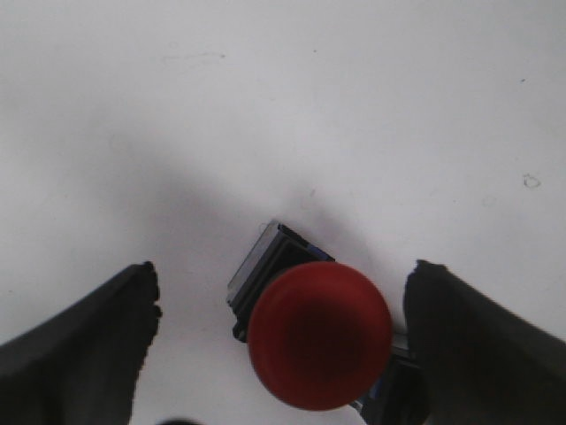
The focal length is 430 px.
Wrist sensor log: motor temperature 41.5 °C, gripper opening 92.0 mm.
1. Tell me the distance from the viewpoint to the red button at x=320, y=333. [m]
~0.111 m
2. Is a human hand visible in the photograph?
No, there is no human hand in view.
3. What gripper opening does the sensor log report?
The reported gripper opening is 92.0 mm.
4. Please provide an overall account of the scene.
A round red object rests against a dark, block-like part near the bottom of the view, with blurred dark gripper fingers on either side. The rest of the view is a pale, mostly empty surface with a few faint marks and a soft shadow.
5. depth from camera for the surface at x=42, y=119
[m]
~0.166 m
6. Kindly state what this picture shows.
The picture shows a close view of a round red object and dark parts between two blurred gripper fingers, over a pale surface.
